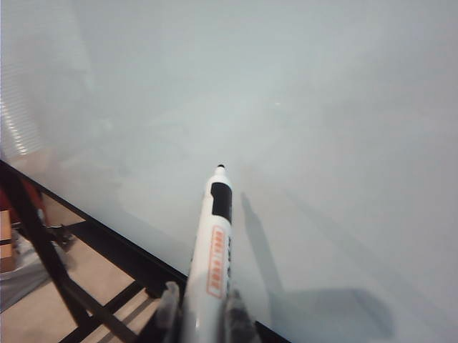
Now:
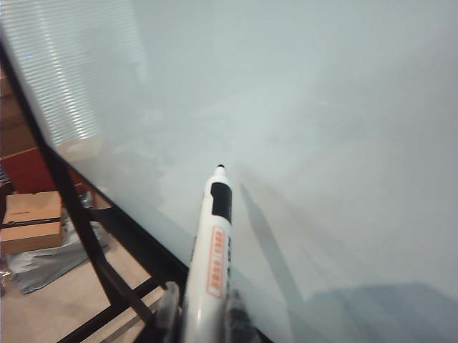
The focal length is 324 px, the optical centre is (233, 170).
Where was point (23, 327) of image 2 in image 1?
out of view
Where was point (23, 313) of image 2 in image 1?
out of view
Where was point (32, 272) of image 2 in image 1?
out of view
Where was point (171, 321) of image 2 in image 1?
on the gripper
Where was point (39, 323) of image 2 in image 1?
out of view
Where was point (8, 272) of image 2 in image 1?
out of view
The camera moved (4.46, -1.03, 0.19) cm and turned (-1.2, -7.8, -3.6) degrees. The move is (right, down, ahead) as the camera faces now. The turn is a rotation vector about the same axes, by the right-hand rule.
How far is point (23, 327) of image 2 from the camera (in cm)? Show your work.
Same point in image 1: out of view, so can't triangulate
Estimated depth ≈ 159.0 cm
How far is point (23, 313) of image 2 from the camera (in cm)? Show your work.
Same point in image 1: out of view, so can't triangulate
Estimated depth ≈ 167.3 cm
